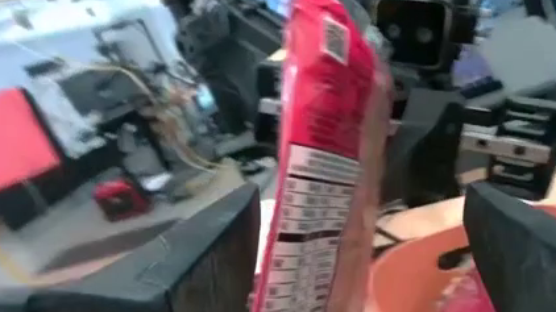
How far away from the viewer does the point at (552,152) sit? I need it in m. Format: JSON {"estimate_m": 0.21}
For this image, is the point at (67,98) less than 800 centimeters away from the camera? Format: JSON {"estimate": true}
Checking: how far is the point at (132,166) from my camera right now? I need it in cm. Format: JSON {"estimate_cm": 502}
